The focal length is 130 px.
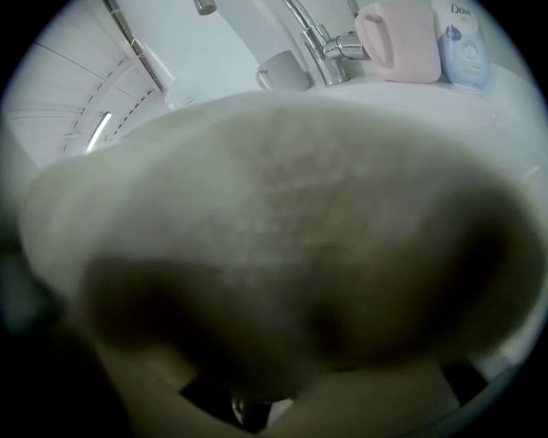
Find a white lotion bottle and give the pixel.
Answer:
(462,43)

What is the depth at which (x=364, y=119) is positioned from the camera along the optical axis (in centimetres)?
13.1

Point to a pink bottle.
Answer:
(393, 38)
